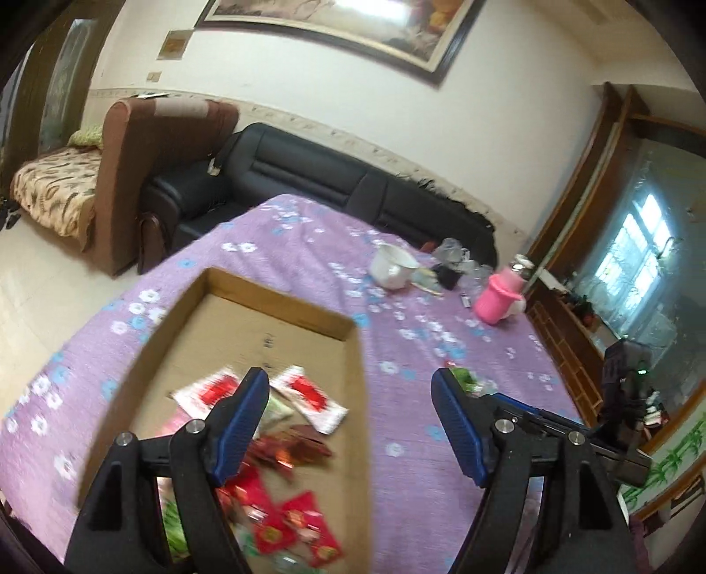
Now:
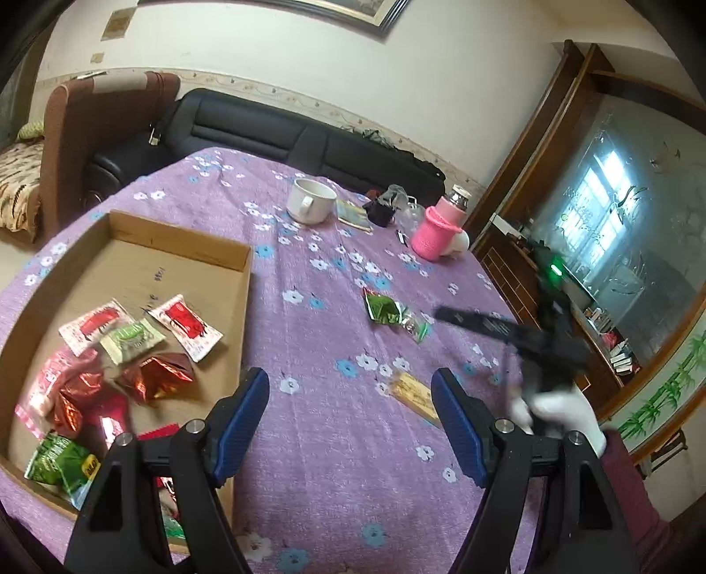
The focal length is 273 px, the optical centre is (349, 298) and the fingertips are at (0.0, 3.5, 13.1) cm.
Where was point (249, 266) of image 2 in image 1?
[355, 339]
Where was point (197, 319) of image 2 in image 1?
[321, 393]
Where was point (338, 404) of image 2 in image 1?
[433, 464]
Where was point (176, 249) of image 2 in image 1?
[279, 313]
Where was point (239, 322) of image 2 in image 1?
[356, 396]
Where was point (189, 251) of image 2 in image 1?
[292, 317]
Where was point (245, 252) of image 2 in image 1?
[350, 325]
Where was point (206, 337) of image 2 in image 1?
[330, 410]
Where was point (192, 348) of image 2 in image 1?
[317, 420]
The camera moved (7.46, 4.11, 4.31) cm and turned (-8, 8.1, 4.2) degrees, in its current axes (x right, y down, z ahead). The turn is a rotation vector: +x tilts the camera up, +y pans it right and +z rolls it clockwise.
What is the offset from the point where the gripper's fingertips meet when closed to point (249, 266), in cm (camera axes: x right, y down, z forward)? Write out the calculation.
Match in image 1: (355, 339)
Lens distortion: too large to triangulate
Depth ≈ 27.3 cm
Right of the camera ≈ -10.7 cm
Down from the camera ≈ -3.5 cm
From the fingertips = (right, down, depth) - fingertips = (-10.7, -3.5, 27.3) - (0.0, 3.5, 13.1) = (-10.7, -7.0, 14.2) cm
Between the fingers? no
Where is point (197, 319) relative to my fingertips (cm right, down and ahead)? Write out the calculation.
Match in image 1: (321, 393)
Lens distortion: too large to triangulate
Depth ≈ 20.9 cm
Right of the camera ≈ -13.1 cm
Down from the camera ≈ 1.8 cm
From the fingertips = (right, down, depth) - fingertips = (-13.1, 1.8, 20.9) - (0.0, 3.5, 13.1) = (-13.1, -1.7, 7.8) cm
Between the fingers? no
